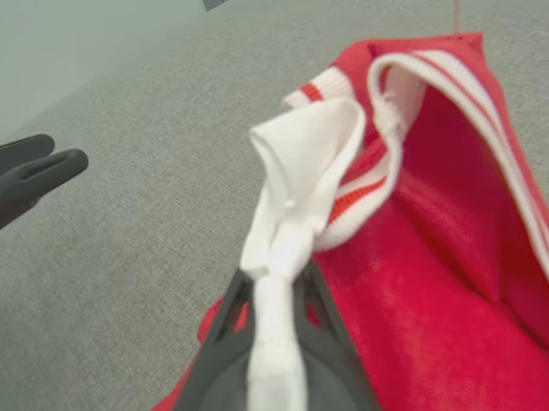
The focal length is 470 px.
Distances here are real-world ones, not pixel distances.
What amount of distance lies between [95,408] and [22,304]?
9.0cm

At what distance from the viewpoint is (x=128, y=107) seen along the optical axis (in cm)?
38.7

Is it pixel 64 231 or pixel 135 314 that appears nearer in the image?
pixel 135 314

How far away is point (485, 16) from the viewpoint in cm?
37.0

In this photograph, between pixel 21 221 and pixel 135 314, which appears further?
pixel 21 221

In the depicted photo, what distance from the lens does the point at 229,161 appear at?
0.953ft

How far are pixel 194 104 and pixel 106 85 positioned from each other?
126 mm

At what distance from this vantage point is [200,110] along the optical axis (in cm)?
34.9

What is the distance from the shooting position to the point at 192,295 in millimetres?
222

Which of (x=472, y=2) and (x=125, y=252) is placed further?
(x=472, y=2)

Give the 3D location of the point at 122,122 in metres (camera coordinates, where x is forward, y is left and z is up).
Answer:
(0.367, 0.118, 0.064)

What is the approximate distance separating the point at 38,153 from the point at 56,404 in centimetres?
12.7

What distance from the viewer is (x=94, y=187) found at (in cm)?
31.0

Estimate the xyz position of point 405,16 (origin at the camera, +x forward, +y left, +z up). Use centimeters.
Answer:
(38.8, -10.4, 15.0)

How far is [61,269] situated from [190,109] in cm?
15.4

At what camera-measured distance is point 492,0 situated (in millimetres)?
388

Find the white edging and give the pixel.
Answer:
(279, 207)

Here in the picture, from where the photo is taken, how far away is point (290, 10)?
1.528ft
